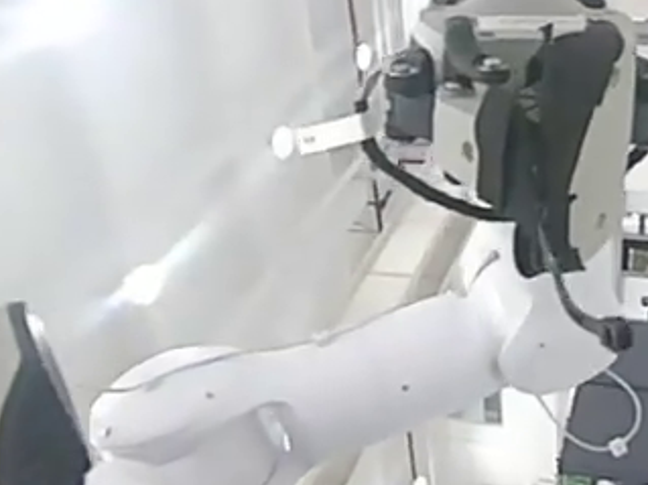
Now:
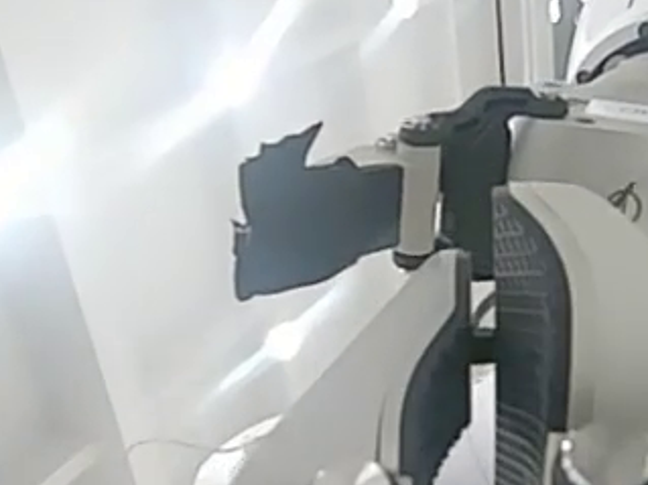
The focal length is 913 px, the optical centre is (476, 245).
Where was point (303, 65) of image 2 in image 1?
out of view
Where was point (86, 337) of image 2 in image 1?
out of view
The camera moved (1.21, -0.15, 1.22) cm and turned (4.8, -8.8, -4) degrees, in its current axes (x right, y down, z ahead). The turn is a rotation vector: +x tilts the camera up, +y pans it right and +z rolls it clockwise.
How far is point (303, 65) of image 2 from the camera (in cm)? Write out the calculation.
Match in image 1: out of view, so can't triangulate
Estimated depth ≈ 554.2 cm
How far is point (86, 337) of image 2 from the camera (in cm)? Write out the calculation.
Match in image 1: out of view, so can't triangulate
Estimated depth ≈ 422.6 cm
